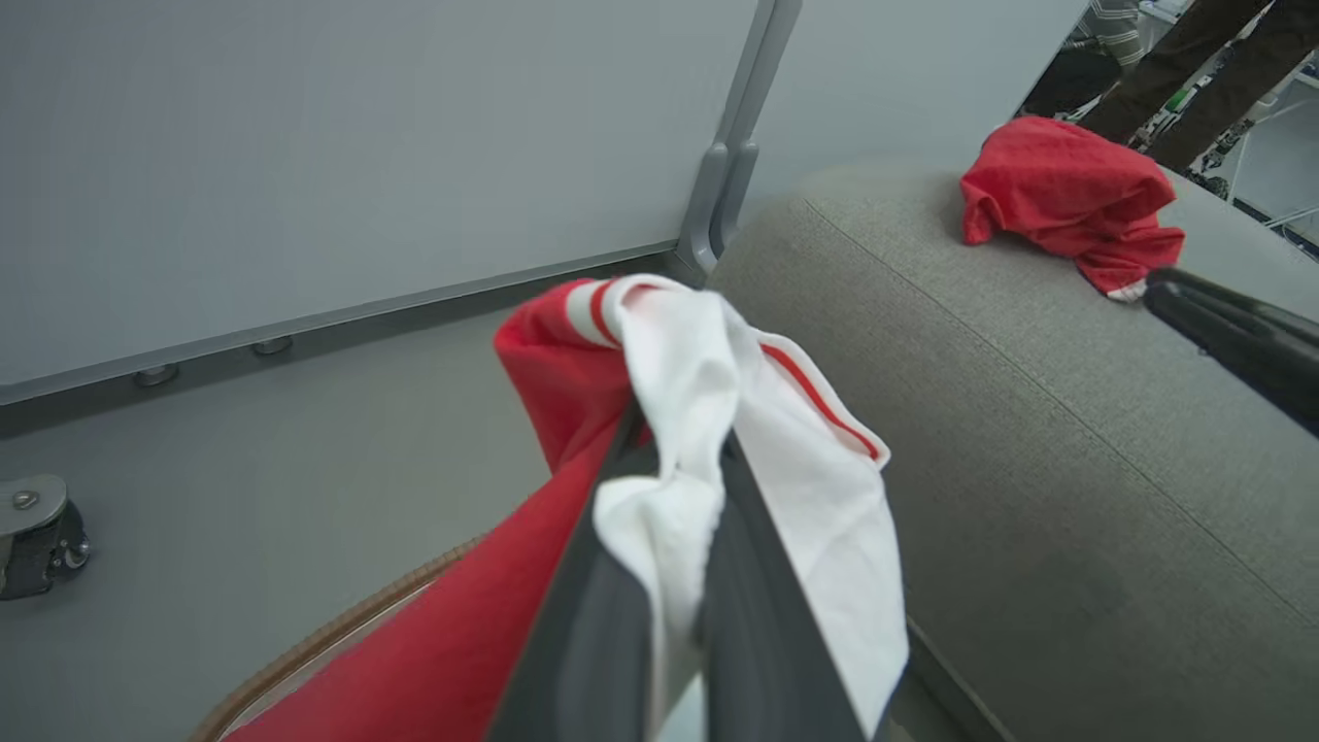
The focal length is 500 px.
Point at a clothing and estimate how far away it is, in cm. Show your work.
Position in the image: (1059, 187)
Edges: (973, 166), (1181, 246)
Size in pixels = √((1181 − 973)² + (246 − 166)²) = 223 px
Real size ≈ 16.9 cm
Depth = focal length × real size ÷ size in pixels = 500 × 16.9 ÷ 223 = 37.9 cm
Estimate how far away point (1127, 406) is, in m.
0.314
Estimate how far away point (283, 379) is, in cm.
54.2
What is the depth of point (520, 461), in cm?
55.0
